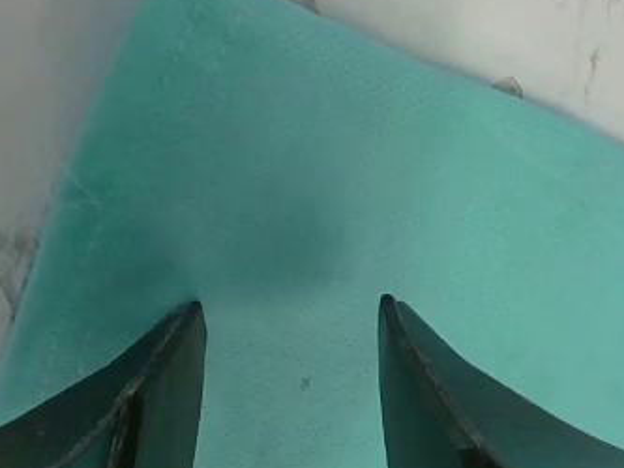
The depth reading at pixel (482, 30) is 6.5 in.
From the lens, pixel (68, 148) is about 5.2 in away.
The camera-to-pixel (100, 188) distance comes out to 5.4 in.
